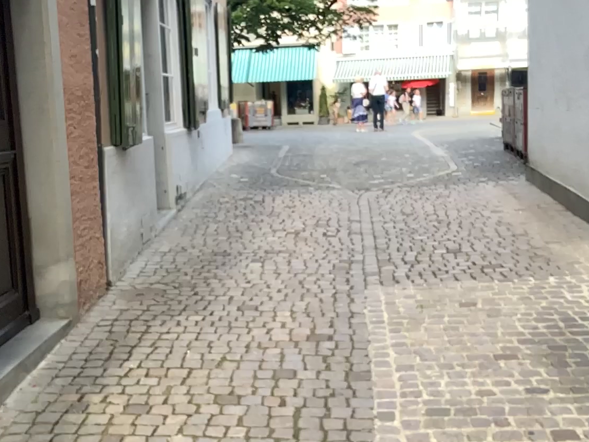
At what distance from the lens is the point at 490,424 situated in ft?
10.5

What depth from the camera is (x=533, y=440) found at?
3039mm

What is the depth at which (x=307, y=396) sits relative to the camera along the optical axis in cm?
352

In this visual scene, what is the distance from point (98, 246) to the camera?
16.3ft

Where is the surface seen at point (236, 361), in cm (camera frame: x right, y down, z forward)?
(-27, 65, 394)

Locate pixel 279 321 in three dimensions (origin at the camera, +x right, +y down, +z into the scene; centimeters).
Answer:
(-8, 54, 452)

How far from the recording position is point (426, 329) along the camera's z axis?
4.29 m

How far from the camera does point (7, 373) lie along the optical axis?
366 cm

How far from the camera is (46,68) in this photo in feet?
14.1

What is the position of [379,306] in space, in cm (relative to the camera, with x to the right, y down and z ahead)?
(47, 47, 474)

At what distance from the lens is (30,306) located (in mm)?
4266

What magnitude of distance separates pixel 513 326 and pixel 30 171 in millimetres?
2537

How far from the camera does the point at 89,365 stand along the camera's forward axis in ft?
12.8
